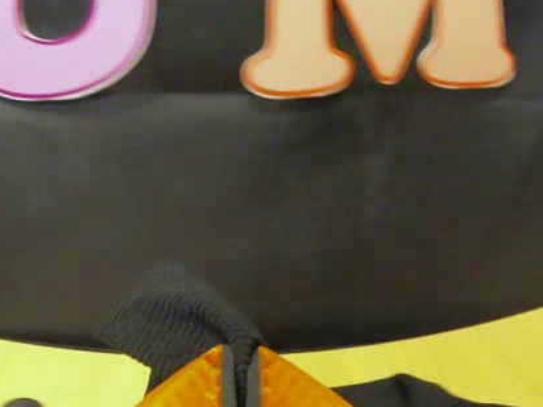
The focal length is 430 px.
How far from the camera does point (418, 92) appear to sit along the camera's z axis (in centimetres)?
39.7

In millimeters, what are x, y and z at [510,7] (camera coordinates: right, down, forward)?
(272, -233, 357)

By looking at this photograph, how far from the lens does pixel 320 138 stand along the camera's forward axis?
1.339 ft

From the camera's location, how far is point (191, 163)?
39.8 cm

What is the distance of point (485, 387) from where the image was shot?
35.6 centimetres

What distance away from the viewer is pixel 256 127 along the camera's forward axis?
39.4 centimetres

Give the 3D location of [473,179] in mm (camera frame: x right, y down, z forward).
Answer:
(230, -24, 433)

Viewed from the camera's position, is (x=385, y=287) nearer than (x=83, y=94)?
No

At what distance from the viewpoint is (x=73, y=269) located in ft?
1.37

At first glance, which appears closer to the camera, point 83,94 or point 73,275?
point 83,94

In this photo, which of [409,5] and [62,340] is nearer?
[409,5]

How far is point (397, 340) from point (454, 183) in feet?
0.78

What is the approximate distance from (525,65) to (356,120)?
0.22 meters

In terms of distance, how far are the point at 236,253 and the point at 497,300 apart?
356mm

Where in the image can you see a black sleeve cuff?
(175,318)

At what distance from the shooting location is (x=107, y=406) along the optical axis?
1.116 ft

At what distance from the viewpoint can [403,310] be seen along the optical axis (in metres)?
0.49

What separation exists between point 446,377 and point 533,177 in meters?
0.28
